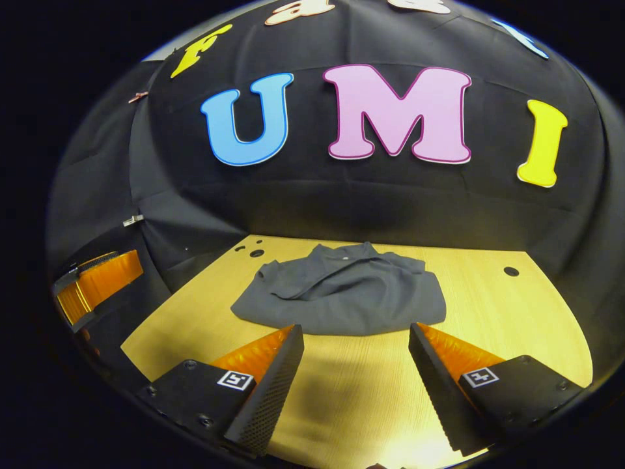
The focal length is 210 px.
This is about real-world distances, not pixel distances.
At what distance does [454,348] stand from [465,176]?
503 mm

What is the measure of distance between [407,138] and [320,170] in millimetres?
244

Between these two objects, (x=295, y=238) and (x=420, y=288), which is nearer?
(x=420, y=288)

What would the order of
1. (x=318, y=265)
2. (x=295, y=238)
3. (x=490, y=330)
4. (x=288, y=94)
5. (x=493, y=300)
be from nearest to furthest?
(x=490, y=330) → (x=493, y=300) → (x=288, y=94) → (x=318, y=265) → (x=295, y=238)

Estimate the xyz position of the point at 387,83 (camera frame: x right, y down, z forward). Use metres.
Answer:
(0.143, -0.392, 0.330)

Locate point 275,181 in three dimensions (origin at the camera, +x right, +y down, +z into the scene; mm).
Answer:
(-117, -180, 609)

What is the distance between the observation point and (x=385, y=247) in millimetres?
646

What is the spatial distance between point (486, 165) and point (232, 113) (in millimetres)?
705

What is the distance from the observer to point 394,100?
1.162ft

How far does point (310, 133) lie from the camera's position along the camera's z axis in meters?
0.472

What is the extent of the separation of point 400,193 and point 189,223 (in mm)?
812

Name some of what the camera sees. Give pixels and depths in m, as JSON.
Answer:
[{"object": "garment", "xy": [342, 293], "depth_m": 0.458}]

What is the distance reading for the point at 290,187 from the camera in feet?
2.002

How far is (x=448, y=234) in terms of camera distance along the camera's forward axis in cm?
54.7

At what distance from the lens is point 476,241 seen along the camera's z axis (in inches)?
20.48

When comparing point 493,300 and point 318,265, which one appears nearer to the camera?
point 493,300

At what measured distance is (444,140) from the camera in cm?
37.0

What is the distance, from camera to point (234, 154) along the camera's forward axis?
562 millimetres
